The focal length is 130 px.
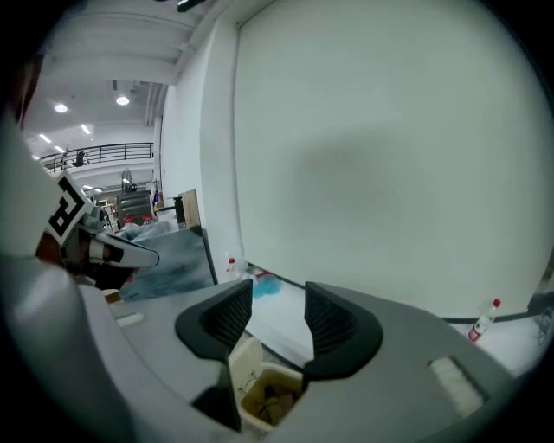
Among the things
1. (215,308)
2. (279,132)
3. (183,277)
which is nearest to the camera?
(215,308)

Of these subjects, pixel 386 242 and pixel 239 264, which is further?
pixel 239 264

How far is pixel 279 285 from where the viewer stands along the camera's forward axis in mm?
754

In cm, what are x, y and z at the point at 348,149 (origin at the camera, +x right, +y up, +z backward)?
(22.6, 22.5, -36.8)

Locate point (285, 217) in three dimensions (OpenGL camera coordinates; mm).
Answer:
(28, 2, -585)

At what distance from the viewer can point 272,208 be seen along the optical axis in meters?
0.622

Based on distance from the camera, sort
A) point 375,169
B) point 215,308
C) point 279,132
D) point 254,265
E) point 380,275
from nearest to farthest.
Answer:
point 215,308
point 375,169
point 380,275
point 279,132
point 254,265

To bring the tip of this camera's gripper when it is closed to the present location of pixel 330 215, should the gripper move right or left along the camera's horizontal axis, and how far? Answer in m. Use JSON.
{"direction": "right", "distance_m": 0.193}

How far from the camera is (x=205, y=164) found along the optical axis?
2.040ft

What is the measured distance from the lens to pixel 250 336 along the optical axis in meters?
0.671

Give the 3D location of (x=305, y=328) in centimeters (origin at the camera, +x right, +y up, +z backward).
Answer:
(11.7, -49.5, -47.7)

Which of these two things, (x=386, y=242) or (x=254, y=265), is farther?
(x=254, y=265)

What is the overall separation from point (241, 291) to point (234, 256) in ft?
2.625

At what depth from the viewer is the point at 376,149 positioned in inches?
12.48

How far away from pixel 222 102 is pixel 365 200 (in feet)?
3.088

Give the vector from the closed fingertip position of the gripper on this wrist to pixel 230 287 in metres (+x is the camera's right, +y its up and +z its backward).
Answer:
(-0.029, 0.001, 0.019)

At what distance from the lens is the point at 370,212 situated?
14.55 inches

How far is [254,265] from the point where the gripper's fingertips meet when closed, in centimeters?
76.8

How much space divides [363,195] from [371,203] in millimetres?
37

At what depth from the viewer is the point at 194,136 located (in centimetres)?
61.5

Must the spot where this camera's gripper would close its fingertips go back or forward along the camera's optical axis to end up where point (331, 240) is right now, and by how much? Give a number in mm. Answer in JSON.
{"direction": "forward", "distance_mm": 365}

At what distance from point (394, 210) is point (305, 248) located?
36.3cm

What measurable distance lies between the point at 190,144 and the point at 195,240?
0.610 metres

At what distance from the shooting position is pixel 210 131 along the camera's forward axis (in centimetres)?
60.4

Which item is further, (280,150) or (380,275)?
(280,150)

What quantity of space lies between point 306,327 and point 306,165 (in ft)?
2.281

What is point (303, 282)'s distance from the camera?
597 millimetres
